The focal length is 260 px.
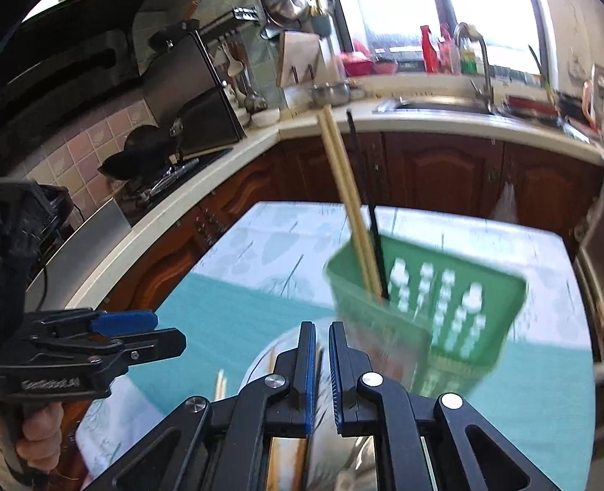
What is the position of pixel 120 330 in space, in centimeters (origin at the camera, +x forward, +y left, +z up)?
(16.1, 14.7, -6.3)

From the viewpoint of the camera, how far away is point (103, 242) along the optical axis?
42.5 cm

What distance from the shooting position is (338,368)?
3.41 inches

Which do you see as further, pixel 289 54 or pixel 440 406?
pixel 289 54

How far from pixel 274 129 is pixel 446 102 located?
706 mm

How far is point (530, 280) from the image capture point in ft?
0.796

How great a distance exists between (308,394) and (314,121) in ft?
2.778

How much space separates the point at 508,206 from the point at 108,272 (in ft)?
3.304

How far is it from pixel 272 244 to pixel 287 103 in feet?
2.451

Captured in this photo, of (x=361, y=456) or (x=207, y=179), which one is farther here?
(x=207, y=179)

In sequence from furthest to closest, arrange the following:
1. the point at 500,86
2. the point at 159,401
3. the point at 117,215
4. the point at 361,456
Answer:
1. the point at 500,86
2. the point at 117,215
3. the point at 159,401
4. the point at 361,456

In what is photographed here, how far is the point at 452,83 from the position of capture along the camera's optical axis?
33.18 inches

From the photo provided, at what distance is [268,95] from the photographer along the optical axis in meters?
0.933

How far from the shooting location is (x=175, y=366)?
28.8 cm

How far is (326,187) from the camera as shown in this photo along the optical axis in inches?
34.54

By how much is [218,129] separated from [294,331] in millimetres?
774

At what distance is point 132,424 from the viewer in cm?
22.1

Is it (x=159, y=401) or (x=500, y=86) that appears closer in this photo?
(x=159, y=401)

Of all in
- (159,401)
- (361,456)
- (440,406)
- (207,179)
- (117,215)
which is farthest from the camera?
(207,179)

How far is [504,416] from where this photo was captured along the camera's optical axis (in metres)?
0.140

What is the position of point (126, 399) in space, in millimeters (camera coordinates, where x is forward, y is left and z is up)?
(253, 256, -209)

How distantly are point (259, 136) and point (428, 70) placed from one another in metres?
0.849

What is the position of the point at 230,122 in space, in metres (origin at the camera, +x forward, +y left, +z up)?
(0.767, 0.242, 0.412)
